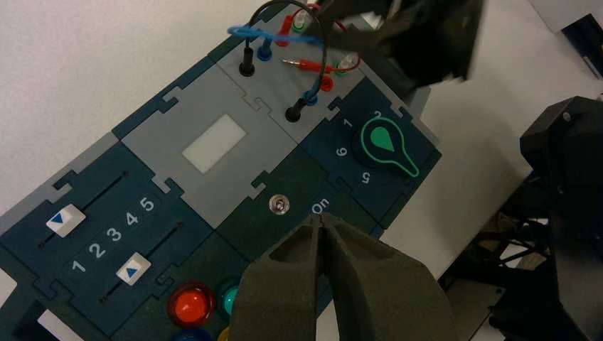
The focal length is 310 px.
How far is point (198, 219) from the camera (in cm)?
23.8
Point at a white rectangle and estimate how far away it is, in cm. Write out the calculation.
Position in the image: (214, 144)
Edge pixels: (192, 164), (236, 122)
Size in the image = sqrt((236 - 192)**2 + (164 - 122)**2) = 61 px
Real size ~ 4.9 cm
Depth = focal length * real size / size in the image = 310 * 4.9 / 61 = 24.9 cm
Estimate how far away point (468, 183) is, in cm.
37.9
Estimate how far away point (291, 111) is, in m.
0.27
